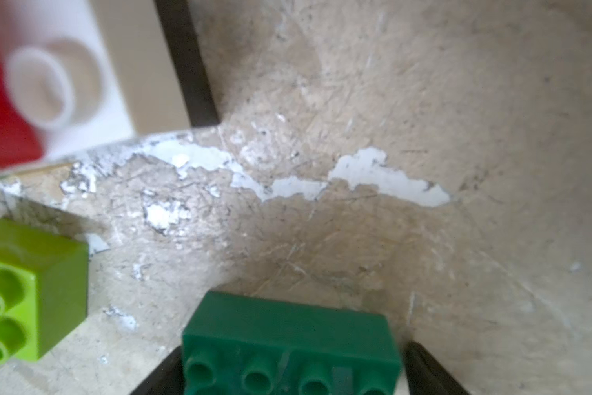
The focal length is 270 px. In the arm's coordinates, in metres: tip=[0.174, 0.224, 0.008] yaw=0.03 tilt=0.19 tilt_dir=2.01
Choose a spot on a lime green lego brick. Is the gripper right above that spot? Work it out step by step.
Lime green lego brick: pixel (3, 274)
Where the gripper would land: (297, 359)
Offset right in the picture ~ -0.081 m
Offset up in the picture ~ 0.038 m
Picture right, in the arm's axes = (cos(yaw), sin(yaw)) = (cos(0.03), sin(0.03)) = (1.000, 0.030)
Picture up, in the arm's axes = (-sin(yaw), cos(yaw)) = (-0.030, 1.000)
Move = offset right * picture right + offset up * picture up = -0.081 * (1.000, 0.030) + 0.038 * (-0.030, 1.000) = (-0.082, 0.036) m
New position = tip + move = (0.174, 0.224) + (-0.082, 0.036) = (0.092, 0.260) m
Length of the move = sqrt((-0.082)**2 + 0.036**2) = 0.090 m
Lined up (within 0.02 m)? 0.090 >= 0.02, so no
